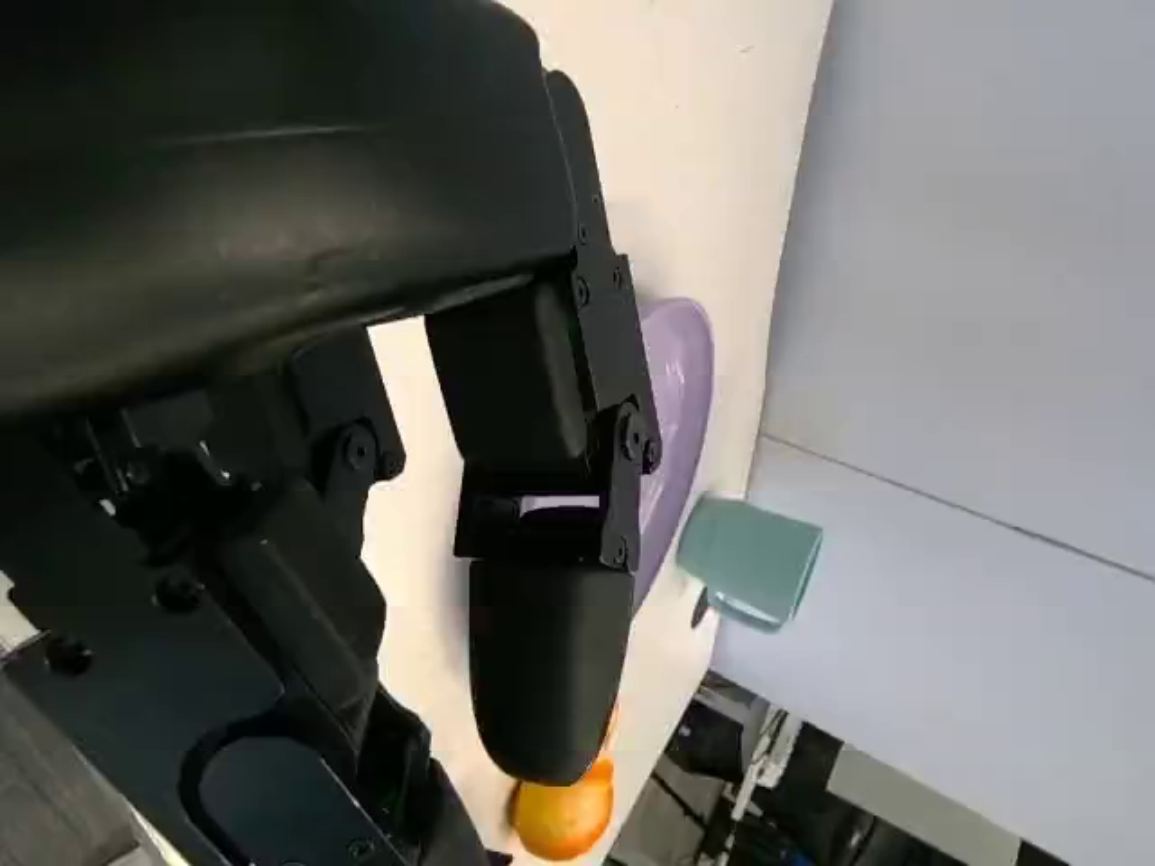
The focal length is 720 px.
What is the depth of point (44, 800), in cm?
86.7
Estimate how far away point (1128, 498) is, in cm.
51.0
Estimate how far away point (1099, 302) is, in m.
0.46
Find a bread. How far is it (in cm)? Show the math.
Location: (563, 818)
Opposite edges: (514, 833), (613, 792)
Apparent size = √((613 - 514)² + (833 - 792)²) = 107 px
True size ≈ 6.1 cm
Distance = focal length · true size / apparent size = 720 · 6.1 / 107 = 41.0 cm
